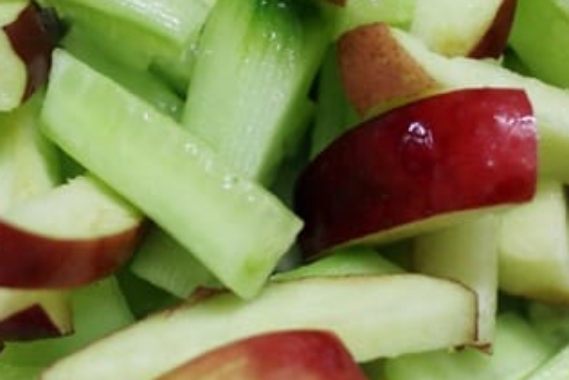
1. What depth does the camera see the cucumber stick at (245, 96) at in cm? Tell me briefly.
35.0 cm or so.
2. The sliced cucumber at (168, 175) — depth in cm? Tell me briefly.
33.7 cm, roughly.
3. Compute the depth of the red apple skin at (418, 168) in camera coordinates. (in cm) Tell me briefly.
34.0 cm, roughly.
